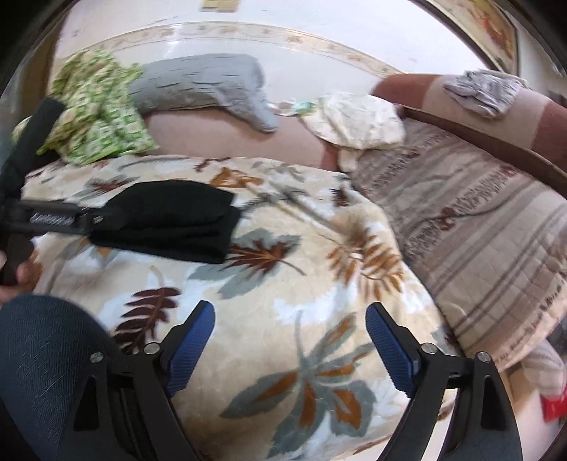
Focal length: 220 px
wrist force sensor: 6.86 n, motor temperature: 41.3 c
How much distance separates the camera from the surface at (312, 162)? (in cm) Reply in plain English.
71.4 cm.
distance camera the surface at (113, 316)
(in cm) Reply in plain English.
Roughly 15.4 cm from the viewpoint.
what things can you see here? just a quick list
folded cloth, pillow, cushions, crumpled fabrics, leaf-print sheet, grippers
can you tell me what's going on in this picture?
a gripper's view of a sofa or bed with a leaf-patterned cover, a neatly folded cloth on it, and pillows and crumpled fabrics around the edges, with another hand-held device at the left.
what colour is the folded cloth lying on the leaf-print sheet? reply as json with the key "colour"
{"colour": "black"}
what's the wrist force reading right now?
6.86 n
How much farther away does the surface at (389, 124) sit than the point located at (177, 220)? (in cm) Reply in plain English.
By about 34.3 cm.
